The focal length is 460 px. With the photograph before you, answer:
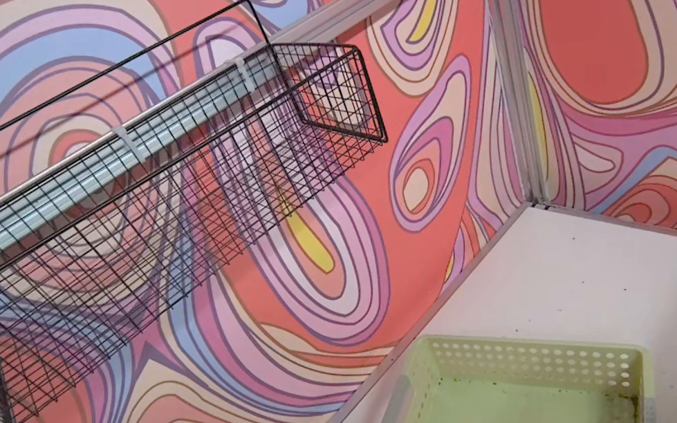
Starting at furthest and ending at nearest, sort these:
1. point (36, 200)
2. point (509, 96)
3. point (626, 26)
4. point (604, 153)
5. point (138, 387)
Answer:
point (509, 96) > point (604, 153) > point (626, 26) > point (138, 387) > point (36, 200)

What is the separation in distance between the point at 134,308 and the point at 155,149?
17.3cm

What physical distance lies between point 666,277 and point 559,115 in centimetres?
32.2

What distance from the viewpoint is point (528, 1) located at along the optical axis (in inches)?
28.94

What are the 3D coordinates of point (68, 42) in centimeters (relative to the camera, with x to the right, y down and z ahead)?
(-24.0, -13.9, 49.1)

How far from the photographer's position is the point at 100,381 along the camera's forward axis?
1.753 feet

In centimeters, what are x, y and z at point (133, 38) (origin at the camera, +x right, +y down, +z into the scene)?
(-19.4, -15.4, 51.8)

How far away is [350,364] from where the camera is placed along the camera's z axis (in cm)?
72.3

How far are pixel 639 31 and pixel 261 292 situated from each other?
61.9cm

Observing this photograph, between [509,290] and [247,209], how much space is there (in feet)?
1.41

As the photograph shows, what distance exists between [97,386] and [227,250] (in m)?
0.19

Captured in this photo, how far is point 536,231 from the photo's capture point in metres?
0.81

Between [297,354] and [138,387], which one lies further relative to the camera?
[297,354]

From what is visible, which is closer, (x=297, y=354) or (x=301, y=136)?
(x=301, y=136)

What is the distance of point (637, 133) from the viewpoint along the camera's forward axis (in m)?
0.70

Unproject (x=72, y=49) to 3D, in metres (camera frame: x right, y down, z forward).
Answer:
(-0.238, -0.134, 0.493)

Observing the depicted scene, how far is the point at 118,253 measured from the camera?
53.3cm

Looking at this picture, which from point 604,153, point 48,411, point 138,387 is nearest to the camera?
point 48,411

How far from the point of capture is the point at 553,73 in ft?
2.50

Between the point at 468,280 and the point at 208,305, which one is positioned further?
the point at 468,280

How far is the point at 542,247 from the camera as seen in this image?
77.4 centimetres

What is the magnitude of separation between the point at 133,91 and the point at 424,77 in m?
0.40

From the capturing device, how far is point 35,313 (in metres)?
0.50
